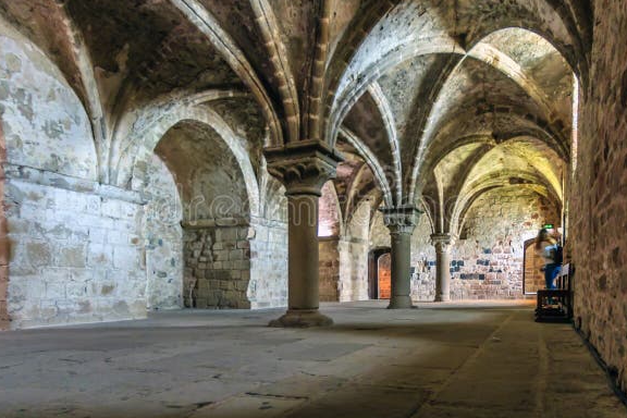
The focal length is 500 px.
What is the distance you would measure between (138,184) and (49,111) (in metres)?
2.03

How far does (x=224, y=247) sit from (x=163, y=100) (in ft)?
14.2

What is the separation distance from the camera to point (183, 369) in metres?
3.38

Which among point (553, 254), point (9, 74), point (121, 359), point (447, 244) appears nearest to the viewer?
point (121, 359)

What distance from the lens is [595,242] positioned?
362 centimetres

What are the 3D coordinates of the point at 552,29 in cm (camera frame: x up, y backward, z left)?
(223, -607, -297)

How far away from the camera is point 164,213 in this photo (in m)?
12.0

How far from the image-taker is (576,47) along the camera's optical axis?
4814 mm

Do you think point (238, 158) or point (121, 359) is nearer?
point (121, 359)

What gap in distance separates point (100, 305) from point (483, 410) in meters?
7.13

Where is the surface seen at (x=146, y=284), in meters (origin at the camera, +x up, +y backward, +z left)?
(-1.34, -8.92, 2.98)

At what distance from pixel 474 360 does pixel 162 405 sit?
7.23 feet

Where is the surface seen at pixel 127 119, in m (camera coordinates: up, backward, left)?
(1.54, -8.46, 3.17)

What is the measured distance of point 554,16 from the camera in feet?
19.0

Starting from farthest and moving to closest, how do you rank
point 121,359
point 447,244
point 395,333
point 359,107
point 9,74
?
1. point 447,244
2. point 359,107
3. point 9,74
4. point 395,333
5. point 121,359

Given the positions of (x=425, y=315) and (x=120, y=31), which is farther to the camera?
(x=425, y=315)

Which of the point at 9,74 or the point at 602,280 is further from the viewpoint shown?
the point at 9,74

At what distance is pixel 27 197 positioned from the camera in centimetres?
691

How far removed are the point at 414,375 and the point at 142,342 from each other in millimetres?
3048

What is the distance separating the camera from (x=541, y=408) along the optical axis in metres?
2.19

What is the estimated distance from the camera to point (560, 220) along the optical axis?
56.4 feet

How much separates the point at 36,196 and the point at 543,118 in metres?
9.84

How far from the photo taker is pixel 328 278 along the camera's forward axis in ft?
57.0
